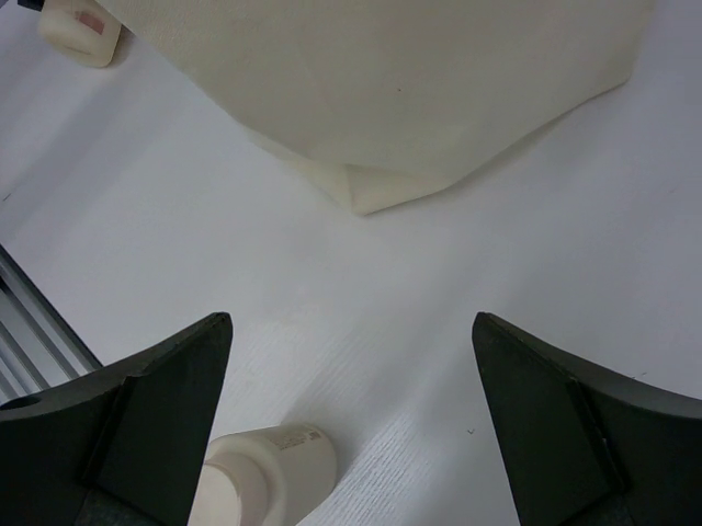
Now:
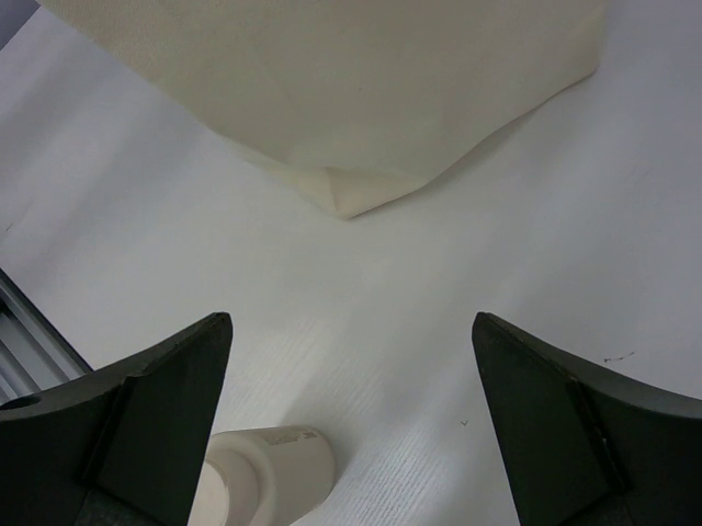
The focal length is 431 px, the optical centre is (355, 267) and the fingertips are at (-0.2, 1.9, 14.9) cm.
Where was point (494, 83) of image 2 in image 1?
[528, 91]
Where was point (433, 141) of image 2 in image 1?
[461, 146]
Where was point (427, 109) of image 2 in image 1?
[459, 113]
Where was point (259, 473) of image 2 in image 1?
[269, 478]
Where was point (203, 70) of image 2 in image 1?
[240, 61]
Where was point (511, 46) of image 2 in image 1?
[552, 54]
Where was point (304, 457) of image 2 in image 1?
[310, 460]
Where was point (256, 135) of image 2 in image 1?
[284, 130]
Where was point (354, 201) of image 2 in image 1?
[372, 198]
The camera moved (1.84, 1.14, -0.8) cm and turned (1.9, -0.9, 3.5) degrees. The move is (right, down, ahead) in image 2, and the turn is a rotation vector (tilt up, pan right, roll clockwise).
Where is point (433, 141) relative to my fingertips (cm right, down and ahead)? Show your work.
Same point in image 1: (461, 146)
Lens distortion: small
Without the rotation = (461, 146) rotated by (-1.9, 0.9, -3.5) degrees = (460, 154)
Disparity in x = 460 − 433 = 27 px
Pixels from centre = 460 − 355 = 105 px
Depth = (focal length × move right − pixels from centre × move ahead) / disparity = (431 × 1.84 − 105 × (-0.8)) / 27 = (793.04 − (-84)) / 27 = 877.04 / 27 = 32.5 cm
Right of the camera = (x − centre x) × depth / focal length = (433 − 355) × 32.5 / 431 = 5.9 cm
Down from the camera = (y − centre y) × depth / focal length = (141 − 267) × 32.5 / 431 = -9.5 cm
Offset = (right, down, depth) − fingertips = (5.9, -9.5, 32.5) − (-0.2, 1.9, 14.9) = (6.1, -11.4, 17.6) cm
Would the fingertips close on that exact spot? no
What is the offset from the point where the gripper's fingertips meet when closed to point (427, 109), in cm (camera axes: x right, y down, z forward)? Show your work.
Same point in image 1: (459, 113)
Lens distortion: small
Without the rotation = (459, 113) rotated by (-1.9, 0.9, -3.5) degrees = (456, 122)
Disparity in x = 456 − 427 = 29 px
Pixels from centre = 456 − 355 = 101 px
Depth = (focal length × move right − pixels from centre × move ahead) / disparity = (431 × 1.84 − 101 × (-0.8)) / 29 = (793.04 − (-80.8)) / 29 = 873.84 / 29 = 30.1 cm
Right of the camera ≈ 5.0 cm
Down from the camera ≈ -11.2 cm
Offset = (right, down, depth) − fingertips = (5.0, -11.2, 30.1) − (-0.2, 1.9, 14.9) = (5.2, -13.1, 15.2) cm
Would the fingertips close on that exact spot? no
